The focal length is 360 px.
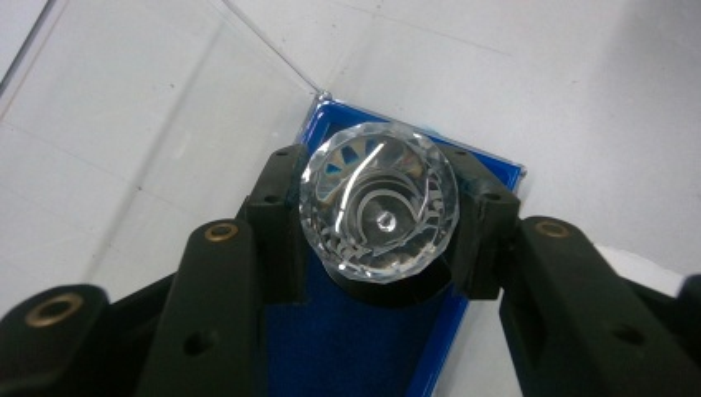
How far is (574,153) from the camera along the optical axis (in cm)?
14.3

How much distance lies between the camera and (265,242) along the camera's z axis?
0.082 metres

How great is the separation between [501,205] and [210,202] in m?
0.130

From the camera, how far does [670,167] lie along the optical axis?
13.6cm

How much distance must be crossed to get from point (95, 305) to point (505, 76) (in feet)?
0.523

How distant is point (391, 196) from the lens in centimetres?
9.6

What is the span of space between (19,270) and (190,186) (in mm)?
98

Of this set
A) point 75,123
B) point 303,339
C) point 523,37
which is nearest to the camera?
point 303,339

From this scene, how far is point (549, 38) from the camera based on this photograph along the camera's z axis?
0.153 meters

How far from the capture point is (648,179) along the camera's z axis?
13.7 cm

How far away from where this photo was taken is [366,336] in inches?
5.12

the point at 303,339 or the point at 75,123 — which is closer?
the point at 303,339

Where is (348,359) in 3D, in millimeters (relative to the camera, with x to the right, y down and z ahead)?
(-1, 58, 130)

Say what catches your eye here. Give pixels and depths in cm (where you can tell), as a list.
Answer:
- crystal knob (379, 200)
- blue tray (348, 348): 13.0 cm

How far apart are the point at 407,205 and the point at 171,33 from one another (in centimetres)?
16.6

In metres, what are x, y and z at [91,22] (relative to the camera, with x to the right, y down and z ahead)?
(-0.142, -0.097, 0.194)

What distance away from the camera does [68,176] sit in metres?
0.180

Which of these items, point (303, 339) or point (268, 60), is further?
point (268, 60)
